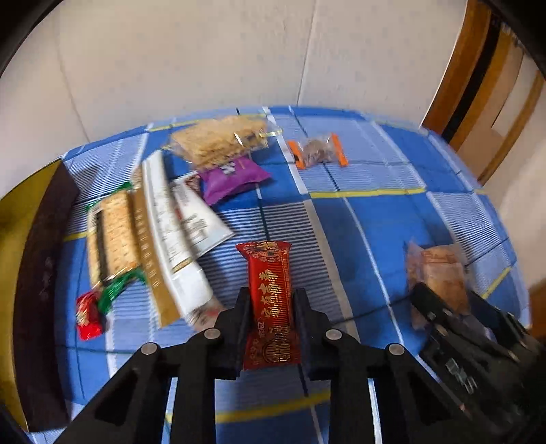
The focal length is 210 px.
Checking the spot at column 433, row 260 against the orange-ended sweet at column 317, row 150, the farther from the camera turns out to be the orange-ended sweet at column 317, row 150.
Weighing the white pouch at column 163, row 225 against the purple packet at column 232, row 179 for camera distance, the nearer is the white pouch.
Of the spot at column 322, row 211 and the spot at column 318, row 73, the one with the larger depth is the spot at column 318, row 73.
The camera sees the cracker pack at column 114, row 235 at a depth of 12.9 cm.
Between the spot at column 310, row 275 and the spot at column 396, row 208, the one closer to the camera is the spot at column 310, row 275.
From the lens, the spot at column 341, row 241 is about 16.2 cm away.
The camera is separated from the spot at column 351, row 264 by 15.2 cm.
